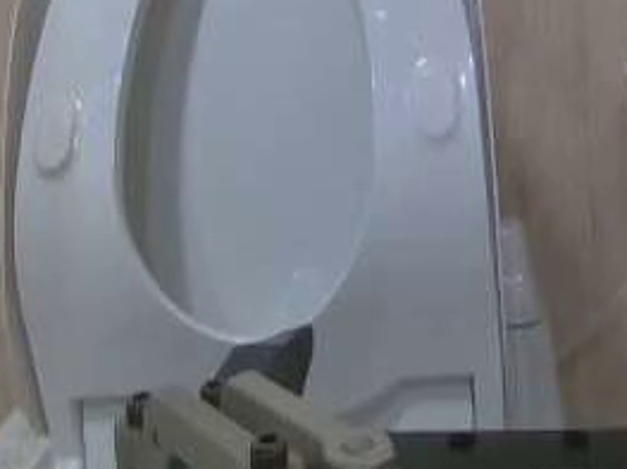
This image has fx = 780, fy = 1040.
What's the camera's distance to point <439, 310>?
57.5cm
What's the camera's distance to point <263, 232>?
67.3cm
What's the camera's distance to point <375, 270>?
57.7cm
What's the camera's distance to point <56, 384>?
67.6cm
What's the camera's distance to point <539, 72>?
88.2cm
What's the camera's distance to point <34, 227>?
64.2cm
